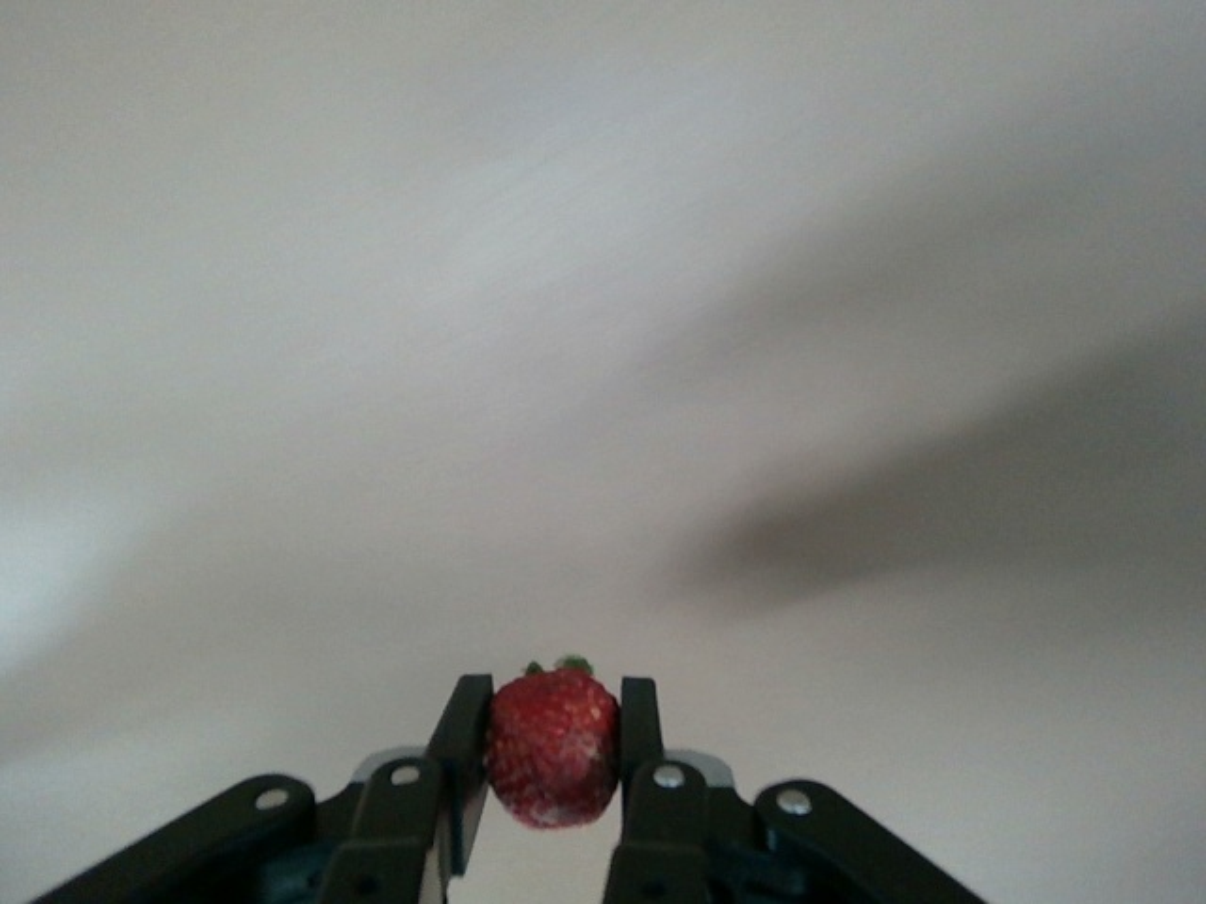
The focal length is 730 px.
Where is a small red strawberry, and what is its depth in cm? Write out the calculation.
Pixel: (554, 720)
Opposite edges: (553, 671), (553, 827)
Span in the image = 827 - 671 = 156 px
Real span ≈ 2.8 cm
Distance = focal length · real span / span in the image = 730 · 2.8 / 156 = 13.1 cm
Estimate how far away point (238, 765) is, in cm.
32.4
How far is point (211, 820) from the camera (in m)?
0.106
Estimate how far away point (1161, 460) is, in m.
0.202
